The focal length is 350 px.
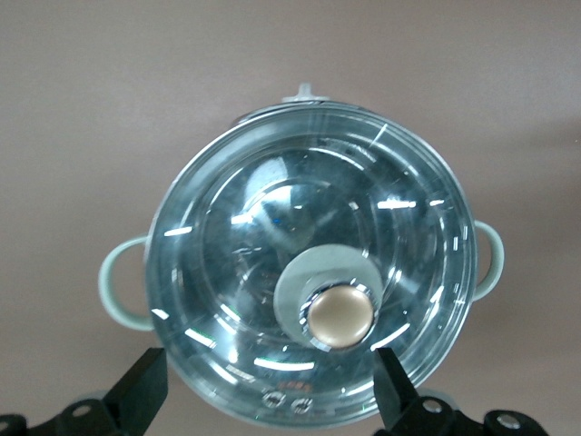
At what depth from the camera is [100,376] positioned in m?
0.380

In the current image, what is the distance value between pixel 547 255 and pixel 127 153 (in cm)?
49.4

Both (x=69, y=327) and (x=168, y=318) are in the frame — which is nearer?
(x=168, y=318)

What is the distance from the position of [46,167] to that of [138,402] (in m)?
0.306

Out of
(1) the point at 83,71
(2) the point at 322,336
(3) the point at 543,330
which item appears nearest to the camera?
(2) the point at 322,336

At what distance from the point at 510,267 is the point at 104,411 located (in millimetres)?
451

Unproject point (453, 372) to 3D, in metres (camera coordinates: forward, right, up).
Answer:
(0.438, 0.201, -0.189)

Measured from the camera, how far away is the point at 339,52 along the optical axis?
1.164 ft

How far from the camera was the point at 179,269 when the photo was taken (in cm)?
24.7

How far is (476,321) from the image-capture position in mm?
428

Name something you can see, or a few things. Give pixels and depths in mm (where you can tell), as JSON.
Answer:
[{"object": "knob", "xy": [339, 316], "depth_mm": 186}, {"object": "lid", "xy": [271, 236]}]

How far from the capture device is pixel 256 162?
247 mm

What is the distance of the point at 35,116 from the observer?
32.9 centimetres

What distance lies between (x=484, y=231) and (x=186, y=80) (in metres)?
0.301

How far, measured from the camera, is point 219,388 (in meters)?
0.258

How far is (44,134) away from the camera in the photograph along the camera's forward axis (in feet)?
1.090

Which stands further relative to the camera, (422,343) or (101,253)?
(101,253)

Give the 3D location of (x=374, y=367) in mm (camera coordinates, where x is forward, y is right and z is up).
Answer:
(146, 34, -61)
